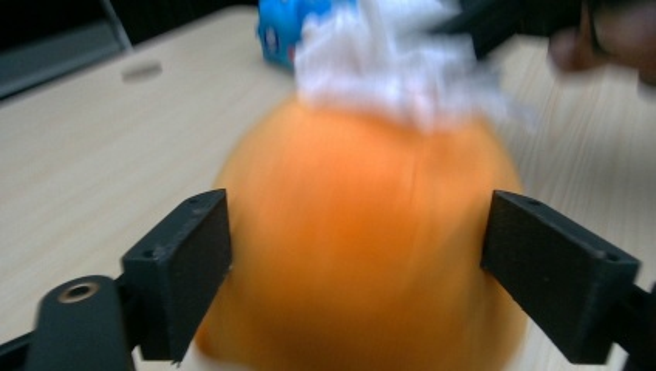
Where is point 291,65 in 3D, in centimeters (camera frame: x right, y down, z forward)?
(-3.7, -12.7, 35.6)

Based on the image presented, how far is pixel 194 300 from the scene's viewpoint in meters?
0.070

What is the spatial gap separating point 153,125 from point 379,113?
0.908ft

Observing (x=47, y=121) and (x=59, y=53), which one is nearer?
(x=47, y=121)

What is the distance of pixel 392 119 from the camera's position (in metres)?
0.107

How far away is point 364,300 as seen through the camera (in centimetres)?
8.1

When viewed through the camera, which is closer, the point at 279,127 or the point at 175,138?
the point at 279,127

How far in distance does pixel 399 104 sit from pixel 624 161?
21.3 centimetres

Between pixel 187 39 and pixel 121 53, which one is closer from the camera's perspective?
pixel 187 39

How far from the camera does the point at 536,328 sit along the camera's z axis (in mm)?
146

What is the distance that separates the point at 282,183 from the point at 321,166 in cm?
1.2

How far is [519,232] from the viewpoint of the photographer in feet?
0.263

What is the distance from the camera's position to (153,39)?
5.383 ft

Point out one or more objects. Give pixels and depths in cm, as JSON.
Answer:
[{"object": "ball", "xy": [364, 255], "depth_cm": 8.1}]

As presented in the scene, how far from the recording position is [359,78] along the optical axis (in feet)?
0.365

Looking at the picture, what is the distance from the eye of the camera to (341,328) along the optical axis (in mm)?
81

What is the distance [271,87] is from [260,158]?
27.6cm

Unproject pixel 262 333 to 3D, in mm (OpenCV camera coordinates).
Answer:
(-17, 39, 88)
